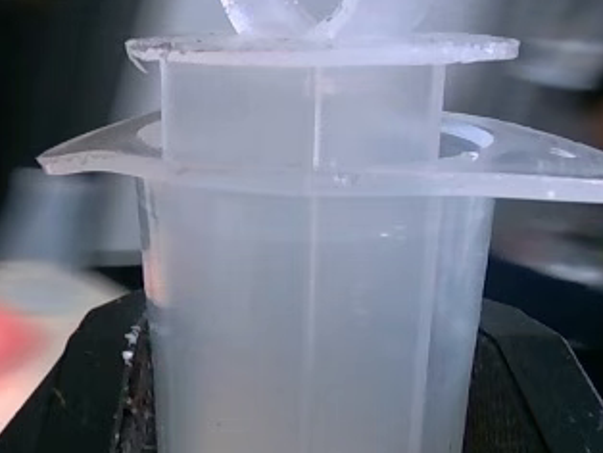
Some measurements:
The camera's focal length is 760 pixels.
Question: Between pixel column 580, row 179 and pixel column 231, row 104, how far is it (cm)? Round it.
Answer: 3 centimeters

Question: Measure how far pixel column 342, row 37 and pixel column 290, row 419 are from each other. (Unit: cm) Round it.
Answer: 4 centimeters

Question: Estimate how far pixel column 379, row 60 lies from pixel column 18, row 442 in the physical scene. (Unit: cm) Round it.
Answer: 5 centimeters

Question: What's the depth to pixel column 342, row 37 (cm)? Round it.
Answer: 7 centimeters

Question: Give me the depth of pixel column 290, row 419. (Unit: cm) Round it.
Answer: 7 centimeters

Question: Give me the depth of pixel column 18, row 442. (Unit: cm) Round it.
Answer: 7 centimeters

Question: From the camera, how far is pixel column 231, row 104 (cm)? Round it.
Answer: 7 centimeters

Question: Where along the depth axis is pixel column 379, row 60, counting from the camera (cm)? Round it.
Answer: 7 centimeters

